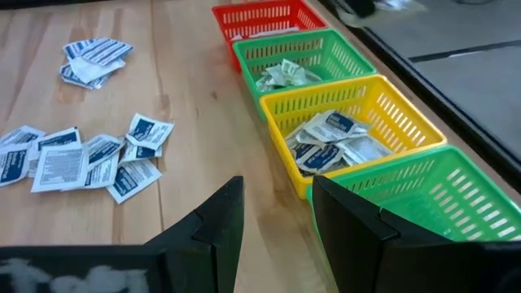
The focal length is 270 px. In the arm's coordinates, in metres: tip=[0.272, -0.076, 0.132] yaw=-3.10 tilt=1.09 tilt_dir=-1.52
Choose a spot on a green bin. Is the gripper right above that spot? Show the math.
Green bin: pixel (429, 185)
Where the gripper would land: (275, 284)
Gap right in the image ~ 0.158 m
Gap up in the image ~ 0.088 m
Image right, in the arm's axes = (cos(yaw), sin(yaw)) = (cos(-3.10), sin(-3.10)) = (-0.999, -0.042)
Image up, in the arm's axes = (-sin(yaw), cos(yaw)) = (0.042, -0.999)
Move = gap right * image right + gap up * image up = 0.158 * (-0.999, -0.042) + 0.088 * (0.042, -0.999) = (-0.154, -0.095) m
Target = tip + move = (0.272, -0.076) + (-0.154, -0.095) = (0.118, -0.171) m
Distance to move = sqrt((-0.154)**2 + (-0.095)**2) = 0.181 m
Lined up (within 0.02 m)? 0.181 >= 0.02, so no
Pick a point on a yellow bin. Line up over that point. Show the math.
Yellow bin: pixel (366, 98)
Where the gripper would land: (275, 284)
Gap right in the image ~ 0.119 m
Gap up in the image ~ 0.201 m
Image right, in the arm's axes = (cos(yaw), sin(yaw)) = (cos(-3.10), sin(-3.10)) = (-0.999, -0.042)
Image up, in the arm's axes = (-sin(yaw), cos(yaw)) = (0.042, -0.999)
Move = gap right * image right + gap up * image up = 0.119 * (-0.999, -0.042) + 0.201 * (0.042, -0.999) = (-0.110, -0.206) m
Target = tip + move = (0.272, -0.076) + (-0.110, -0.206) = (0.162, -0.282) m
Distance to move = sqrt((-0.110)**2 + (-0.206)**2) = 0.234 m
Already lined up (within 0.02 m)? 0.234 >= 0.02, so no
